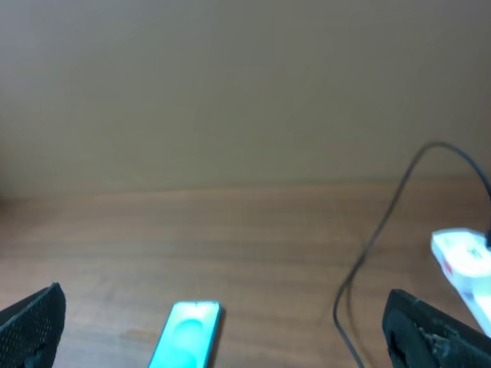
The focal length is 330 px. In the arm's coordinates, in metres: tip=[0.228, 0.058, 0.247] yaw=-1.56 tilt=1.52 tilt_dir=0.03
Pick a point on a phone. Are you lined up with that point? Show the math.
Phone: at (183, 348)
Where the gripper would land if it went straight down: below the picture
Gap right in the picture ≈ -0.107 m
Gap up in the picture ≈ 0.183 m
Picture right, in the arm's axes = (cos(yaw), sin(yaw)) = (cos(-1.56), sin(-1.56)) = (0.011, -1.000)
Picture up, in the arm's axes = (-sin(yaw), cos(yaw)) = (1.000, 0.011)
Move = gap right × picture right + gap up × picture up = -0.107 × (0.011, -1.000) + 0.183 × (1.000, 0.011) = (0.182, 0.109) m
Target = tip + move = (0.228, 0.058) + (0.182, 0.109) = (0.410, 0.167) m
Length of the move = √(0.182² + 0.109²) = 0.212 m
Lined up (within 0.02 m)? 0.212 ≥ 0.02, so no
